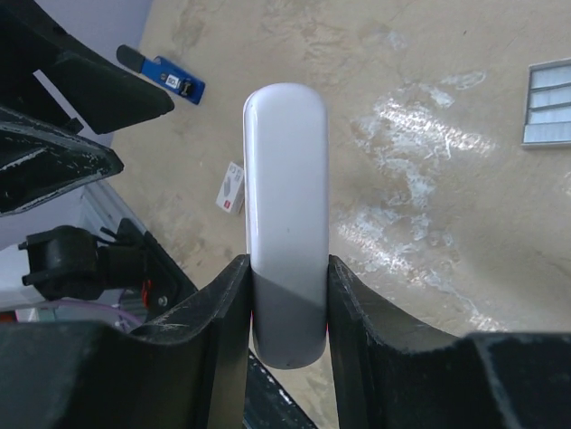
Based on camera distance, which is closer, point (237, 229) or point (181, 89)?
point (237, 229)

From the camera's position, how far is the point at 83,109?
23.9 cm

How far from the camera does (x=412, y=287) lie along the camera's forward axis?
0.282 m

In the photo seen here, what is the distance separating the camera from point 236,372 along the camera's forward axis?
0.100 meters

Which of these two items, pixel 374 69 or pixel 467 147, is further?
pixel 374 69

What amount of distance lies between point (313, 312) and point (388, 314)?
45 mm

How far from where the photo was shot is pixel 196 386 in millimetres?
61

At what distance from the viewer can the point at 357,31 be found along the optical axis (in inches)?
13.16

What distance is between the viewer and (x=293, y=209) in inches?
4.69

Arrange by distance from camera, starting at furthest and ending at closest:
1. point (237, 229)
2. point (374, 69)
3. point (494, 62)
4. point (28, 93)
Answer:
point (237, 229)
point (374, 69)
point (494, 62)
point (28, 93)

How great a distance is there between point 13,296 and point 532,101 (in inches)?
21.04

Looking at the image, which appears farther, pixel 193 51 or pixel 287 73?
pixel 193 51

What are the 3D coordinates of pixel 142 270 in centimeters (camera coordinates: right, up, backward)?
(-21.0, -8.2, -52.3)

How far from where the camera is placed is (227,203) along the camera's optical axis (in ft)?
1.356

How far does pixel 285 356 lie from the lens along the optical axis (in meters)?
0.126

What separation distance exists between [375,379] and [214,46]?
1.651ft

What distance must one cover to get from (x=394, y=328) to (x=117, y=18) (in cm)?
72.0

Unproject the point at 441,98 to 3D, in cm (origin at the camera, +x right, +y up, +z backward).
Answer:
(12.3, 9.2, -27.8)

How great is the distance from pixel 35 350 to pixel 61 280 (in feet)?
1.529

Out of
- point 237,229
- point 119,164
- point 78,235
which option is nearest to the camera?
point 119,164

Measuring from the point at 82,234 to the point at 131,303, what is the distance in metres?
0.163

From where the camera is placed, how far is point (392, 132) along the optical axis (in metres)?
0.303

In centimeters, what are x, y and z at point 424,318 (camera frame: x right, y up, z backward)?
(10.9, -8.1, -27.4)
